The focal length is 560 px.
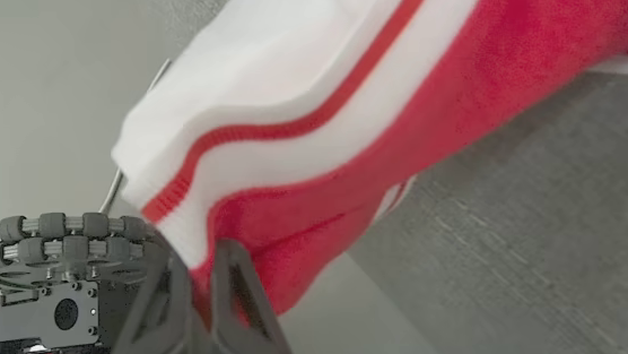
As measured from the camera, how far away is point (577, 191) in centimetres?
14.4

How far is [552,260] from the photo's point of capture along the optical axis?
14.7cm

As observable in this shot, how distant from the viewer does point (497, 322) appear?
155 mm

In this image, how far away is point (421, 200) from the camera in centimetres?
16.5

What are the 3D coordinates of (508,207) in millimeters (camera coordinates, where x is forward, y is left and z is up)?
(152, -47, -8)

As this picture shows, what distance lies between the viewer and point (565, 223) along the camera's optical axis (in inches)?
5.73

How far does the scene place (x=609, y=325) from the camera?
0.465ft

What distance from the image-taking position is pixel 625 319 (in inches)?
5.52

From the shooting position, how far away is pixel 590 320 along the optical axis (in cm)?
14.4

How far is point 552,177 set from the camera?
147mm
